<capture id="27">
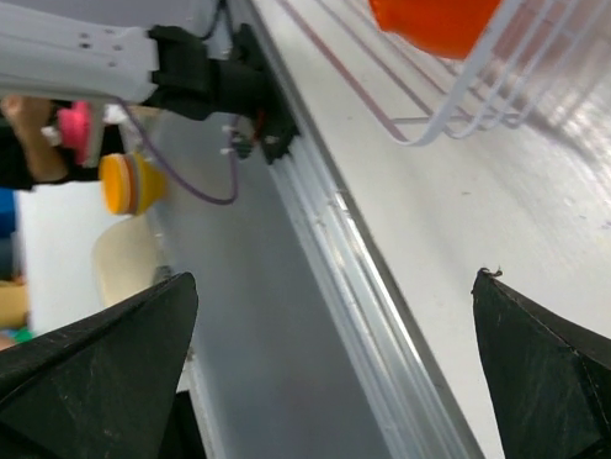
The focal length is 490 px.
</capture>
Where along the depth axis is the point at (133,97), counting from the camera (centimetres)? 52.4 cm
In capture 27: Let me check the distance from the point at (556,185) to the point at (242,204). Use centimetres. 45.9 cm
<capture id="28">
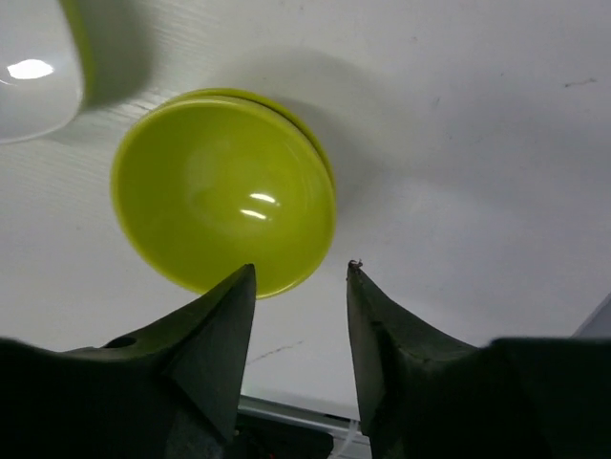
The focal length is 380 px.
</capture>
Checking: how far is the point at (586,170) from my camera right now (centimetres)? 24.0 cm
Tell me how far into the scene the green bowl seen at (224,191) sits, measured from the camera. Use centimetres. 22.9 cm
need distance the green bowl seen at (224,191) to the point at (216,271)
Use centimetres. 4.9 cm
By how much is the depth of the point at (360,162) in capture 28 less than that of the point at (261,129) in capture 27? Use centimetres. 36.8 cm
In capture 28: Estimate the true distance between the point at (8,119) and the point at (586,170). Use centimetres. 34.4 cm
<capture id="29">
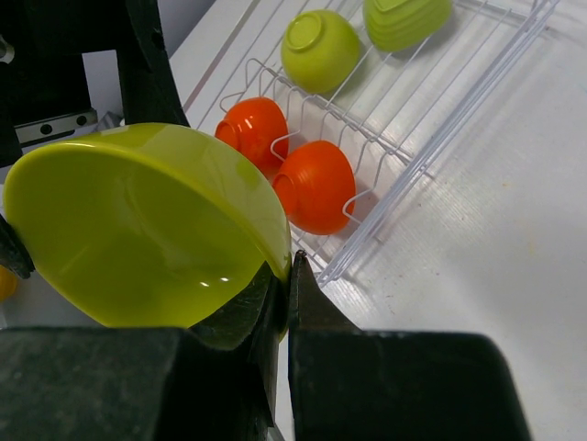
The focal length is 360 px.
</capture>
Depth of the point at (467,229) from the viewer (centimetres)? 39.9 cm
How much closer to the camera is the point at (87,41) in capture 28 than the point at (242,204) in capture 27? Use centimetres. 48.2 cm
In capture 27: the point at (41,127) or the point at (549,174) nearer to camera The point at (549,174)
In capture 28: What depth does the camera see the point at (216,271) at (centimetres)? 22.0 cm
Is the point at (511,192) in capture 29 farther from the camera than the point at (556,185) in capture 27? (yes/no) Yes
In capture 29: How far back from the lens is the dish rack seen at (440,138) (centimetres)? 42.6 cm
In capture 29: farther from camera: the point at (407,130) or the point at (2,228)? The point at (407,130)
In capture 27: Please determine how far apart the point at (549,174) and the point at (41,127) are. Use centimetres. 147.3 cm
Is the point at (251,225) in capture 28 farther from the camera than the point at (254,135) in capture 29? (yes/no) No
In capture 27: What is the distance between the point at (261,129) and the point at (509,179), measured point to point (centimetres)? 35.4 cm
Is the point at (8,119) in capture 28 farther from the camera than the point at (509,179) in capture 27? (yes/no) No
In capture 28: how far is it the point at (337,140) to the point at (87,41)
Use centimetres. 14.9 cm
